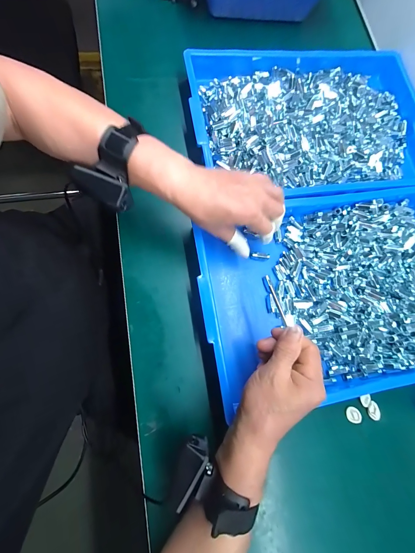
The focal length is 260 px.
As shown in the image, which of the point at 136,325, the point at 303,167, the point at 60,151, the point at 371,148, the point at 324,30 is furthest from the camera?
the point at 324,30

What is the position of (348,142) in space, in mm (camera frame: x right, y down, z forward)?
(240, -228, 443)

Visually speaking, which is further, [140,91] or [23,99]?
[140,91]

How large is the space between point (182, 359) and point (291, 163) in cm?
33.7

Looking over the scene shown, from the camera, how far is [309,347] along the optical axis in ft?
0.94

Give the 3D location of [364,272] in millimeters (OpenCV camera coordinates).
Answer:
(247, -6, 410)

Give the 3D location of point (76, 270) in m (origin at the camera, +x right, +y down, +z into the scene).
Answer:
(-0.207, -0.009, 0.410)

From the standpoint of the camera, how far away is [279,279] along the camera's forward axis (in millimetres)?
398

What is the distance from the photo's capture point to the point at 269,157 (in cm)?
39.8

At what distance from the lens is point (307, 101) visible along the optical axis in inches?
16.87

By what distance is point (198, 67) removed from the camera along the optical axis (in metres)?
0.46

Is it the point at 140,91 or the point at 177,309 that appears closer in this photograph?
the point at 177,309

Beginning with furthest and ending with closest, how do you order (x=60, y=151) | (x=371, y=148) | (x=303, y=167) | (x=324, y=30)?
(x=324, y=30) → (x=371, y=148) → (x=303, y=167) → (x=60, y=151)

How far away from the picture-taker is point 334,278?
1.338ft

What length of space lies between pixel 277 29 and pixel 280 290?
563 millimetres

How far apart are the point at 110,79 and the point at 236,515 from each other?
639 mm

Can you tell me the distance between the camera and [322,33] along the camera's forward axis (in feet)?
1.87

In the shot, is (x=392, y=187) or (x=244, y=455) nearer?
(x=244, y=455)

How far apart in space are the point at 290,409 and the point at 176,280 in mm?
224

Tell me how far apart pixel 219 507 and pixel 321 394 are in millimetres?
141

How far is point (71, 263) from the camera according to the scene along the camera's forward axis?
1.334 ft

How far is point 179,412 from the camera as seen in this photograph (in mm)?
338

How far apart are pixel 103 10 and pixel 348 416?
822mm
